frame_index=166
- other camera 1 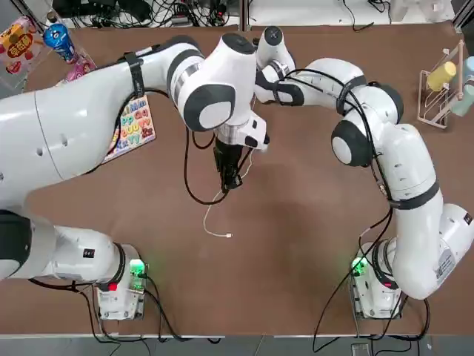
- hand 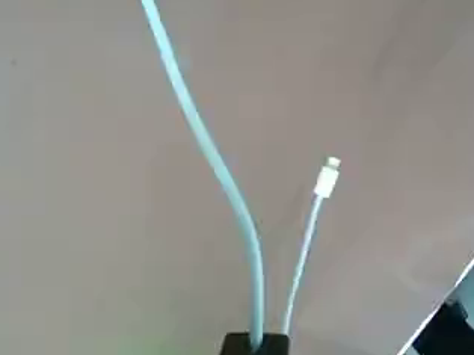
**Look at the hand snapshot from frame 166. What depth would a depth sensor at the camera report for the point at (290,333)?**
Roughly 58.2 cm.

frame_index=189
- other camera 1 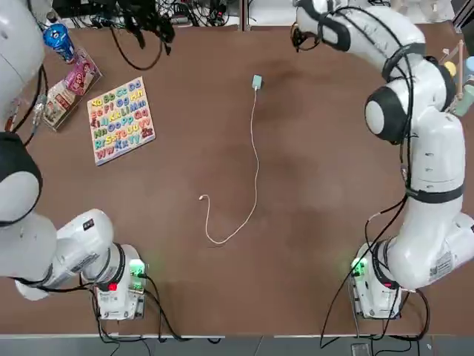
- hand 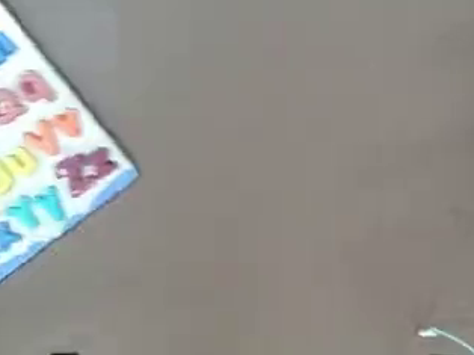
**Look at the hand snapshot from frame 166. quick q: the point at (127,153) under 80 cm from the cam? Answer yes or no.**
Yes.

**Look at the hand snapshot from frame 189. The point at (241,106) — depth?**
Approximately 55.3 cm.

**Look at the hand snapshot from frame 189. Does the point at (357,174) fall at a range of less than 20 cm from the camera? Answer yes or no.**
No.

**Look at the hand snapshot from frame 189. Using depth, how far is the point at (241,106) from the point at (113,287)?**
Estimated: 22.8 cm.

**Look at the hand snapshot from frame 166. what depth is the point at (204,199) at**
Roughly 50.4 cm from the viewpoint.

